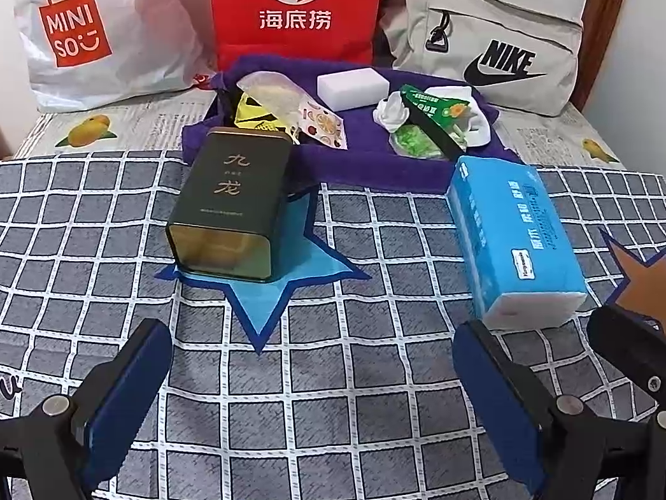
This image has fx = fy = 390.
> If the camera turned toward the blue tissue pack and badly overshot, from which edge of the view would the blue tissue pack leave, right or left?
Left
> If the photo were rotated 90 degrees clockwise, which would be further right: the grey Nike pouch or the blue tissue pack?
The grey Nike pouch
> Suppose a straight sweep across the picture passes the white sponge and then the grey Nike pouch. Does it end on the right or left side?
Right
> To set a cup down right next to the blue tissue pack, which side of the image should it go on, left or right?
Right
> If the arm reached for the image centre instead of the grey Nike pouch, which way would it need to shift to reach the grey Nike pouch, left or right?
Right
